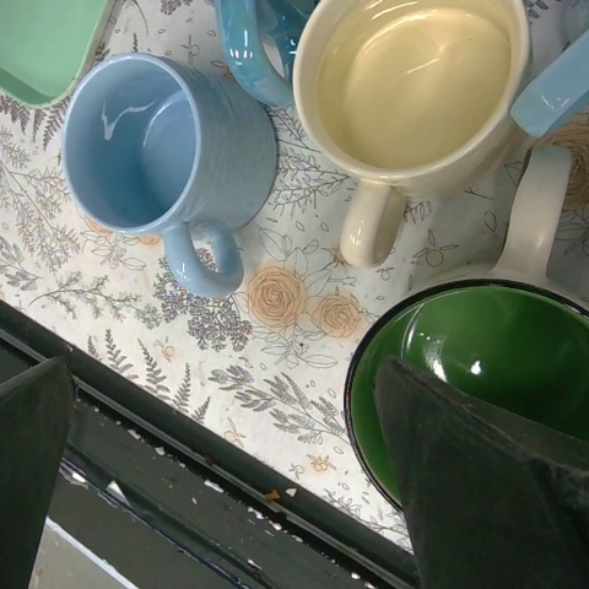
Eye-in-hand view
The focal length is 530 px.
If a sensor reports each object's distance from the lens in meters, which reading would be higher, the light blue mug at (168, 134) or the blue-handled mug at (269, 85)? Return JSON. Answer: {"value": "the light blue mug"}
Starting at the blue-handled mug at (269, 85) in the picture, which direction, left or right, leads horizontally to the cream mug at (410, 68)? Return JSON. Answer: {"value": "right"}
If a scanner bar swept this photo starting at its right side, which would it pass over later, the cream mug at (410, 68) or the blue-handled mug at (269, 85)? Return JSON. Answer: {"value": "the blue-handled mug"}
